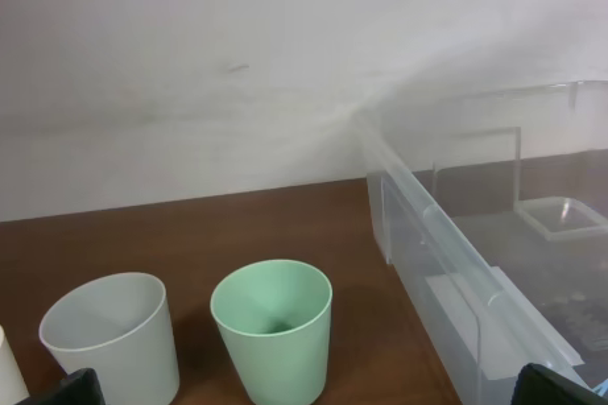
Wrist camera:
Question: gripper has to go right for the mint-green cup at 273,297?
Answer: no

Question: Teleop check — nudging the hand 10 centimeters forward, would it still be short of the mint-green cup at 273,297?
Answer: yes

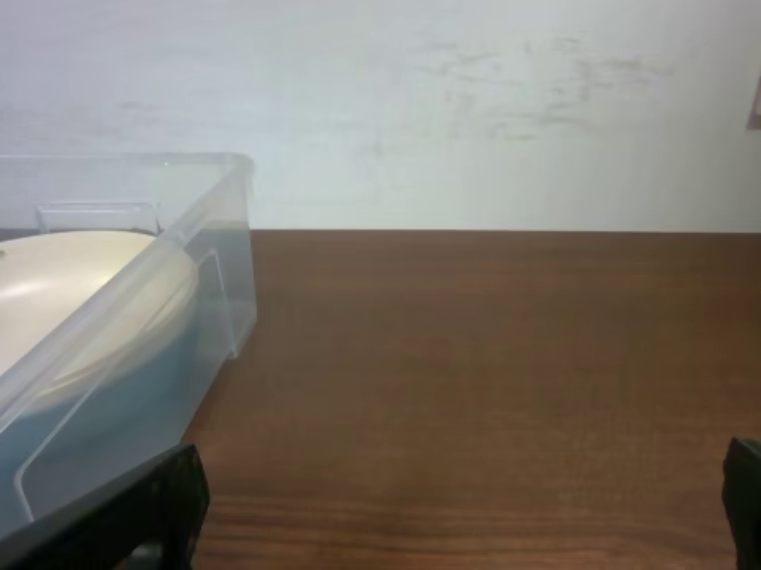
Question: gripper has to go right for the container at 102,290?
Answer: no

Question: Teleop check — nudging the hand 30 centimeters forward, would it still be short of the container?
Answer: no

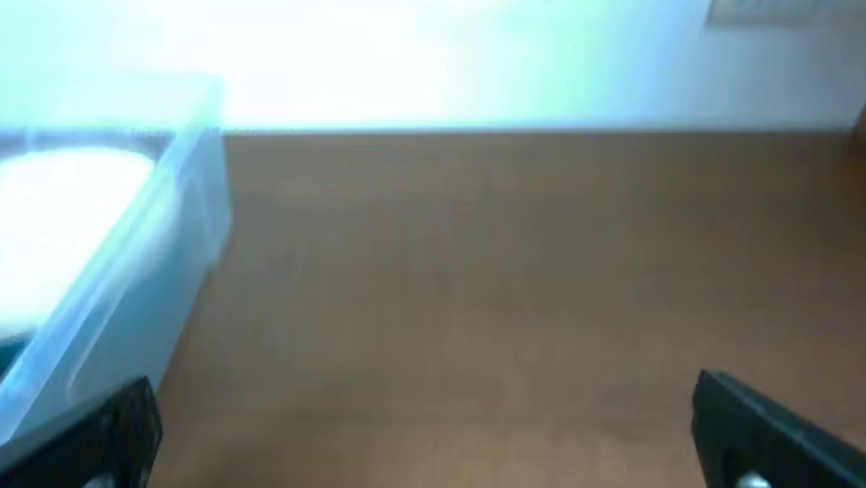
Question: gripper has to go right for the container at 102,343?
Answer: no

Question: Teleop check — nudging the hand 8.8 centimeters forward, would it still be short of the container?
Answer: yes

